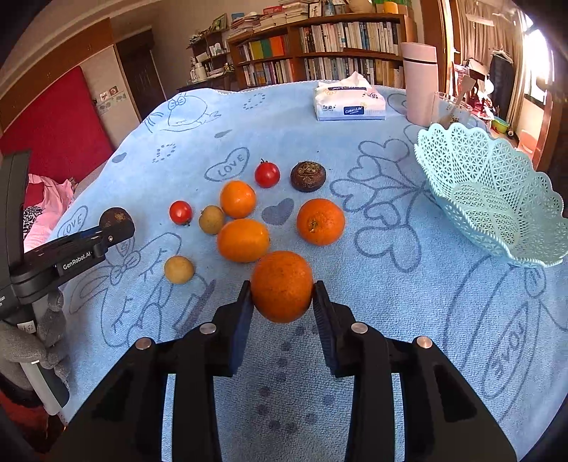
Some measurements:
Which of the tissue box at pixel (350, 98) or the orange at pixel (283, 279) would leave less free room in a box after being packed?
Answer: The tissue box.
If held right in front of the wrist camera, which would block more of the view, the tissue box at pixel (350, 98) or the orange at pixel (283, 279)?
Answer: The tissue box.
